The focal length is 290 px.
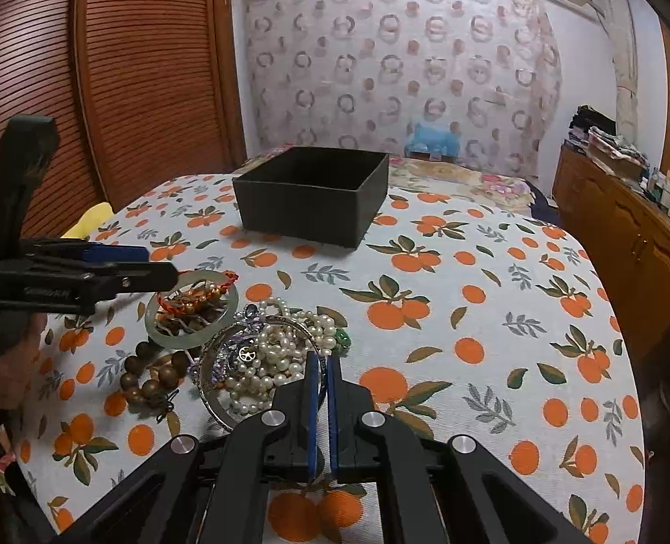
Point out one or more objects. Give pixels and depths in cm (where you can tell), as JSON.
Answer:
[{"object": "jade bangle", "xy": [193, 341]}, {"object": "pearls", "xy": [271, 362], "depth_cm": 15.5}, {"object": "silver bangle", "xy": [213, 393]}]

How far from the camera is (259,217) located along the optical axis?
28.2cm

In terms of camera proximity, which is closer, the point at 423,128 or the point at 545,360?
the point at 545,360

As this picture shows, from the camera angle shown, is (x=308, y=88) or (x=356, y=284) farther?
(x=308, y=88)

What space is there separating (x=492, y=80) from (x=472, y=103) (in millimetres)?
250

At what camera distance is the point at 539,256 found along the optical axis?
253 millimetres

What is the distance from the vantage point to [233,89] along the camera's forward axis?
1853 mm

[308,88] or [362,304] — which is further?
[308,88]

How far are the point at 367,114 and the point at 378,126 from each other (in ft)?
0.386

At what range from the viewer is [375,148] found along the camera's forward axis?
2035 mm

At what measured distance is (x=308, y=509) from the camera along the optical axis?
102 mm

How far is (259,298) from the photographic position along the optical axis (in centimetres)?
21.6

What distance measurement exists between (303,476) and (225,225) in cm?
29.5

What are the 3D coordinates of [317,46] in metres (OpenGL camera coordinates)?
(-0.103, 1.650, -1.638)

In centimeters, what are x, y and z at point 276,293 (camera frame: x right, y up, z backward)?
(-4.5, -1.6, -22.0)

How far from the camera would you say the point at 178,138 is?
991 mm

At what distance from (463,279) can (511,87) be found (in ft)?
6.712

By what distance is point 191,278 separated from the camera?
0.203m
